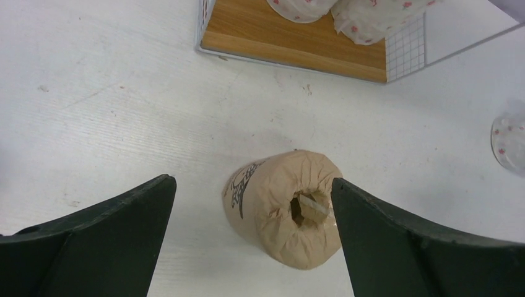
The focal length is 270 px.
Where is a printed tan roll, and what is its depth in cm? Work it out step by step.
Location: (278, 190)
Edge pixels: (281, 261), (282, 154)
Size in pixels = sqrt((282 - 281)**2 + (261 - 154)**2) = 107 px
Physical size ~ 9.1 cm
Depth = focal length * physical size / size in pixels = 270 * 9.1 / 107 = 23.0 cm
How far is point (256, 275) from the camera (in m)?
0.330
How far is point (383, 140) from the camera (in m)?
0.425
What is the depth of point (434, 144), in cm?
46.8
